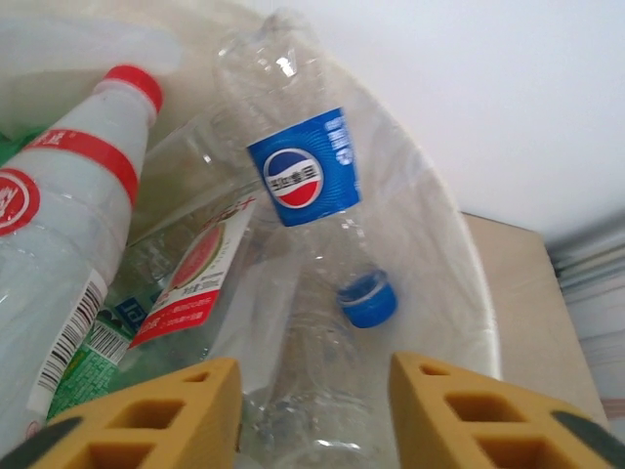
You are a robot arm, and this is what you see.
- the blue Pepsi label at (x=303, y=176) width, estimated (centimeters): 4
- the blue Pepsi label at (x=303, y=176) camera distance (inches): 6
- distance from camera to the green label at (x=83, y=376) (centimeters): 18
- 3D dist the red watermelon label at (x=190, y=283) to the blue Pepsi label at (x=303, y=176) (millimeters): 69
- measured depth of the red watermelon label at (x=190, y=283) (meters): 0.17
